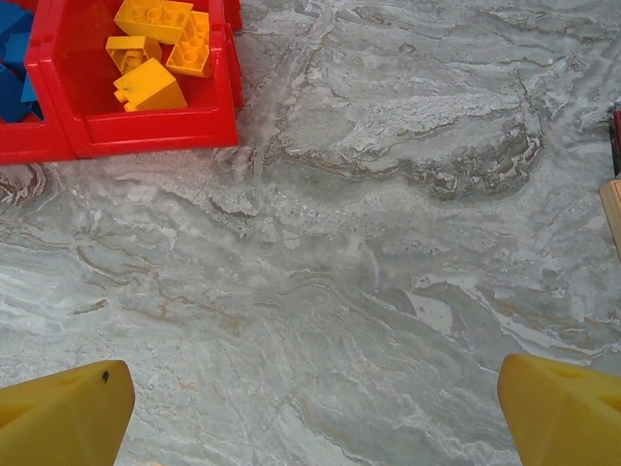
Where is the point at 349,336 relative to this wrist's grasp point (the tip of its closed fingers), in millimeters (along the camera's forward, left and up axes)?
(159, -24, -33)

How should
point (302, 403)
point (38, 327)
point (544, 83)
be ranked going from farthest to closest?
point (544, 83) → point (38, 327) → point (302, 403)

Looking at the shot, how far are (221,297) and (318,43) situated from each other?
0.243 meters

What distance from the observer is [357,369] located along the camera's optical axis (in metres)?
0.245

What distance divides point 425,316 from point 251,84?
0.782 feet

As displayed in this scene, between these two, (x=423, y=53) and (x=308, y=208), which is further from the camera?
(x=423, y=53)

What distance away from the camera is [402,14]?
0.354 meters

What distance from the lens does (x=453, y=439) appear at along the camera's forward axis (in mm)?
228

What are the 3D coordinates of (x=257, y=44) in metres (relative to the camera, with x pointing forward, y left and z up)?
(0.347, 0.050, 0.174)

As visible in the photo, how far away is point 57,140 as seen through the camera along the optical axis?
26.7 centimetres

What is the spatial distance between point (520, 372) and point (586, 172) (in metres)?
0.273

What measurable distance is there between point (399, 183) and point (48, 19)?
0.891 feet

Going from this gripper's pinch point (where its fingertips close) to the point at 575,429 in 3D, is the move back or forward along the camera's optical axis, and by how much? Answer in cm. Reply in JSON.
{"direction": "back", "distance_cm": 2.5}

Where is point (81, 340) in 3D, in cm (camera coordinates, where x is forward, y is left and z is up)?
(25.8, 15.8, -7.3)

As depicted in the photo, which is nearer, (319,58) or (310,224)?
(310,224)

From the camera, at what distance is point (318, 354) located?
0.249m

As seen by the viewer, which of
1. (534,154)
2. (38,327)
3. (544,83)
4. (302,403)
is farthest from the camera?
(544,83)

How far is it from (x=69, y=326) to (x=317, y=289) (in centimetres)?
17.5

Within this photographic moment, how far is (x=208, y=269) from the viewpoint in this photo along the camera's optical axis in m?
0.272

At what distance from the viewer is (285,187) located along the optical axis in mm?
293

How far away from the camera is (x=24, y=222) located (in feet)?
0.954

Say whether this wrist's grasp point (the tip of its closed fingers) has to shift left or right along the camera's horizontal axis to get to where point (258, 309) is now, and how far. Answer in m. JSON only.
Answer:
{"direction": "left", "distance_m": 0.038}

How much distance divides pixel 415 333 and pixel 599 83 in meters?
0.269

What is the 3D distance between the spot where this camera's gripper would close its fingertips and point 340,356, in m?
0.162

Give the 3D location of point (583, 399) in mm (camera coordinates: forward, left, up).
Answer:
(67, -49, -30)

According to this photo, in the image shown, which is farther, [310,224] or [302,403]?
[310,224]

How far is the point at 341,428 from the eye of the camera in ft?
0.764
